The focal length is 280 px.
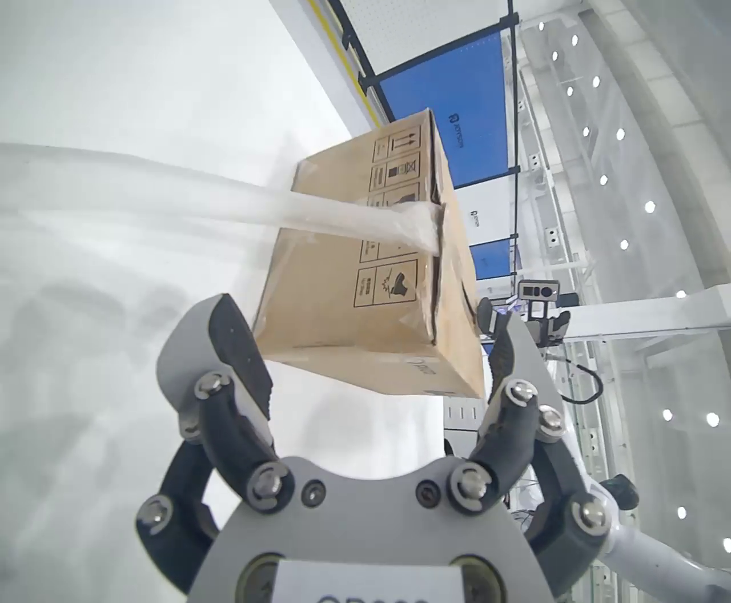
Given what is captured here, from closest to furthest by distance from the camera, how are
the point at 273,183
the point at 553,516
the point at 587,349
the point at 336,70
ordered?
1. the point at 553,516
2. the point at 273,183
3. the point at 336,70
4. the point at 587,349

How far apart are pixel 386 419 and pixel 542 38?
8.009m

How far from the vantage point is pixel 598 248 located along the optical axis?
208.87 inches

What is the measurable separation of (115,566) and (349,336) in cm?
18.8

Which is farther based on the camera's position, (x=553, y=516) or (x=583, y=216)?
(x=583, y=216)

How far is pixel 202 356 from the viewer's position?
3.23 inches

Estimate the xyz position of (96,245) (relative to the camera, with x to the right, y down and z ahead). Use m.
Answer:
(-0.160, -0.033, 0.149)

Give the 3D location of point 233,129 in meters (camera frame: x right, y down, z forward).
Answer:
(-0.129, -0.161, 0.247)

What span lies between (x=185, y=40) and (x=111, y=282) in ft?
0.692

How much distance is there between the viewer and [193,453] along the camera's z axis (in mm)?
75

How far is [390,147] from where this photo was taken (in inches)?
10.17

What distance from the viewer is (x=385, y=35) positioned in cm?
180.0

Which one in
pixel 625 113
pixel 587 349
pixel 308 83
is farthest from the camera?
pixel 587 349

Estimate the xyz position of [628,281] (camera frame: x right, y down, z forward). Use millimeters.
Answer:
(4817, -375, 4874)

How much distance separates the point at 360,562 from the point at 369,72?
8.854 ft

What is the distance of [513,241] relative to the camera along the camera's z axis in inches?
151.07

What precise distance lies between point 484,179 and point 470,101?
91.4 cm

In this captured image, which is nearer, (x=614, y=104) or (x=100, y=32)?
(x=100, y=32)

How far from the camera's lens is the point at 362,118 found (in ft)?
6.672

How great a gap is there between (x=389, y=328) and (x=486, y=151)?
305.9cm

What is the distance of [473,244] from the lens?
3988 millimetres

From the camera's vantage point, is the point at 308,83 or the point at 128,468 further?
the point at 308,83

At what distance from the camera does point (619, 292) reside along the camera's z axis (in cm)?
504.8
